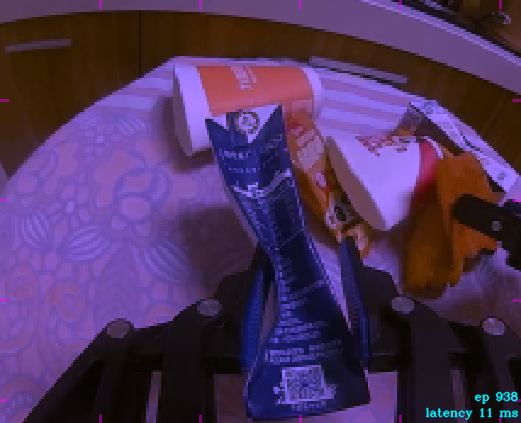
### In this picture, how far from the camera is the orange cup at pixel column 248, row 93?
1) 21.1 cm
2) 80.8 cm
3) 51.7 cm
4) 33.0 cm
1)

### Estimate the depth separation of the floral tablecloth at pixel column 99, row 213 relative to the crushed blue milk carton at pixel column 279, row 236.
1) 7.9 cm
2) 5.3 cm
1)

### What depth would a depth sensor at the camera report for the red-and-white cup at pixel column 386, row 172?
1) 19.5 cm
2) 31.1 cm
1)

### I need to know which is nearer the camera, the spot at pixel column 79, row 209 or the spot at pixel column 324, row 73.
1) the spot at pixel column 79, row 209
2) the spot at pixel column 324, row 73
1)

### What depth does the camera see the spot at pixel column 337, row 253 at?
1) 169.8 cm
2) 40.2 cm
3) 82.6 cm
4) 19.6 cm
4)

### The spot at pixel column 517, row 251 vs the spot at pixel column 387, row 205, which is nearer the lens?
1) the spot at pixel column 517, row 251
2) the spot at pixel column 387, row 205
1)

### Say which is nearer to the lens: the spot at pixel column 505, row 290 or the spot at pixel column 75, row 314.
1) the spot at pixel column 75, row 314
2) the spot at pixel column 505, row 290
1)

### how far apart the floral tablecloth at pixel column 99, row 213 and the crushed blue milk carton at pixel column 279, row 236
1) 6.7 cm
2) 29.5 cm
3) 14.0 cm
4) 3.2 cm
3)

